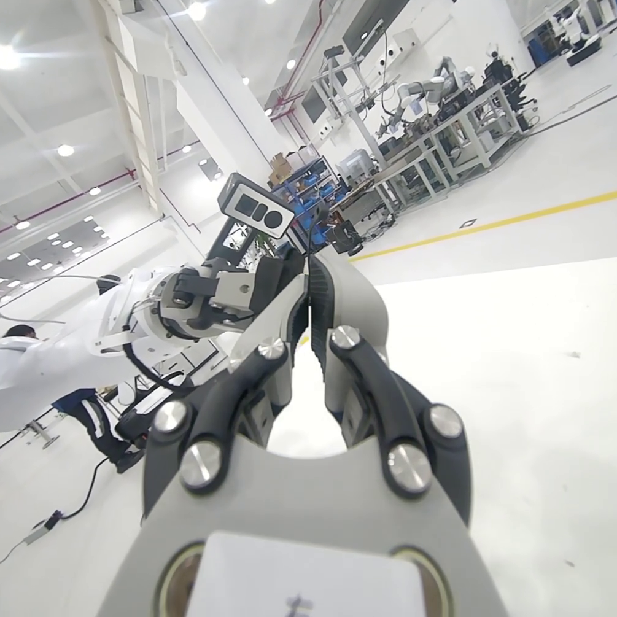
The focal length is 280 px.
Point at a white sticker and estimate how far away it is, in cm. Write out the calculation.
Position in the image: (247, 575)
Edge pixels: (198, 574), (419, 574)
Size in pixels = 419 - 198 = 221 px
Real size ≈ 3.5 cm
Depth = focal length * real size / size in pixels = 280 * 3.5 / 221 = 4.4 cm
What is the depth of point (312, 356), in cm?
62.8
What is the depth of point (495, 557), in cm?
19.9
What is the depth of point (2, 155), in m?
4.202
